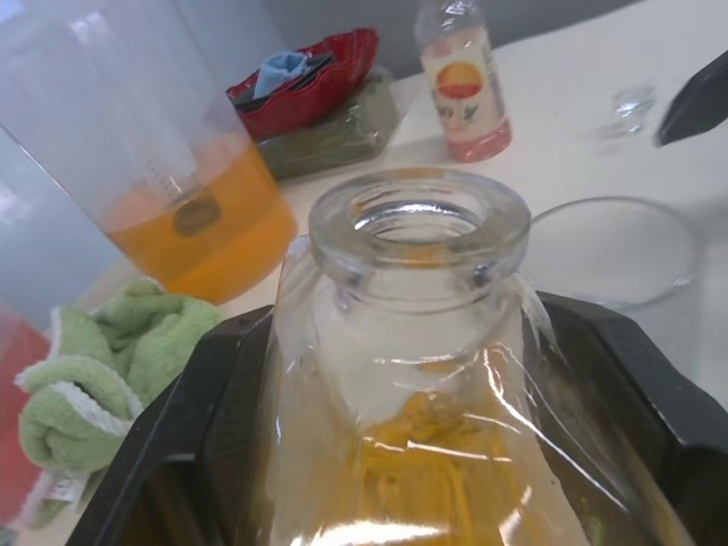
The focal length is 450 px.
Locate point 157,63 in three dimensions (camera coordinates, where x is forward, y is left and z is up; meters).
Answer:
(0.310, 0.144, 0.147)

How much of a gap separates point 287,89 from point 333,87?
5.0cm

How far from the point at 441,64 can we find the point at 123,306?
330 millimetres

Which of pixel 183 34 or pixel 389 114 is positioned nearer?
pixel 183 34

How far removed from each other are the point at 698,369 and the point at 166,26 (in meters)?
0.392

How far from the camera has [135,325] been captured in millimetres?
357

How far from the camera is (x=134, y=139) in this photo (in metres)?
0.310

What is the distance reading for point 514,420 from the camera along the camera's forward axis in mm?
67

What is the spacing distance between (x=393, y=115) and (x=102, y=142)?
34.3cm

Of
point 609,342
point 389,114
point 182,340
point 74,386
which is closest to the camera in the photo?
point 609,342

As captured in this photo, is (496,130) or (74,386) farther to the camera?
(496,130)

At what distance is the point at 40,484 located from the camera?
27.4 centimetres

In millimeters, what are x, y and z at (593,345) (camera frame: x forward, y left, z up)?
(69, -35, -11)

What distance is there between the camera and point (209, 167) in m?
0.352

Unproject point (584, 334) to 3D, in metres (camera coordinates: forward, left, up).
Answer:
(0.071, -0.035, -0.010)

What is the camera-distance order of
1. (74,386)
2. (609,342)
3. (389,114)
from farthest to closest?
(389,114) → (74,386) → (609,342)

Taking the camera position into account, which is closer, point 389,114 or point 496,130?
point 496,130

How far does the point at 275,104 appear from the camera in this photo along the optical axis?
46.7 centimetres

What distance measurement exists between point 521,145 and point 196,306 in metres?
0.329

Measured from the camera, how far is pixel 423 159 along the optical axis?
47.9cm

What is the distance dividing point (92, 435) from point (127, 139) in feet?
0.635

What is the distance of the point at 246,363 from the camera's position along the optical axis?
70 millimetres

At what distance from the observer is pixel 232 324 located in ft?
0.254
